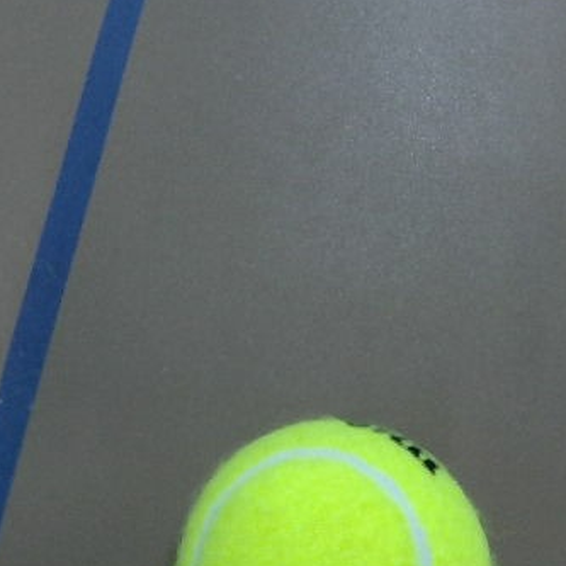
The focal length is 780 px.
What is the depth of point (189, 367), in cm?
21.4
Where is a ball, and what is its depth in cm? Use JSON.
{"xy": [330, 532], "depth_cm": 15.1}
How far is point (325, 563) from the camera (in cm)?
14.9
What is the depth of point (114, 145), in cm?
22.5
